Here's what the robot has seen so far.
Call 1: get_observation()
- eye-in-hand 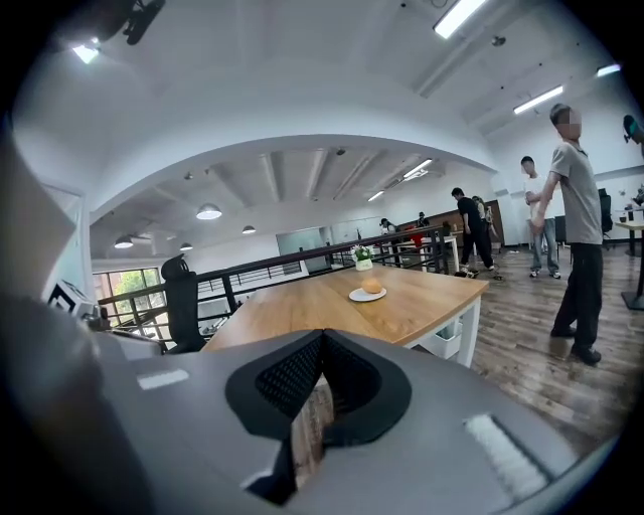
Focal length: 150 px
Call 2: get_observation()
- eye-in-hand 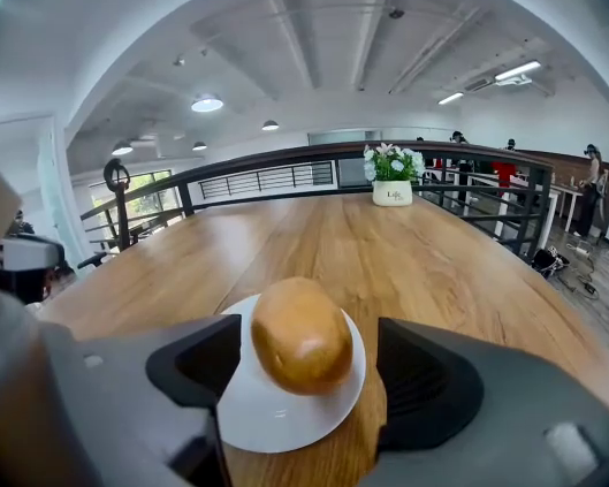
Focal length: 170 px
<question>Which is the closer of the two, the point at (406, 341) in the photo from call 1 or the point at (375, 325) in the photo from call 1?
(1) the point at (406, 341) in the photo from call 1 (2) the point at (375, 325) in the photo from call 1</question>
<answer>1</answer>
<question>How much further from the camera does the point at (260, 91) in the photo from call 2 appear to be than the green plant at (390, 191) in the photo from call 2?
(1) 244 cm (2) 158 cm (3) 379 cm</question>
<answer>3</answer>
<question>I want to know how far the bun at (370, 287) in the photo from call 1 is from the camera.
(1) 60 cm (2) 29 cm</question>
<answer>1</answer>
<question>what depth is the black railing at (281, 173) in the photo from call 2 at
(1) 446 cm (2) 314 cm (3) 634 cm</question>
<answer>3</answer>
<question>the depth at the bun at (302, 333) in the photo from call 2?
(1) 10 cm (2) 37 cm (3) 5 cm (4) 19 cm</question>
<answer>1</answer>
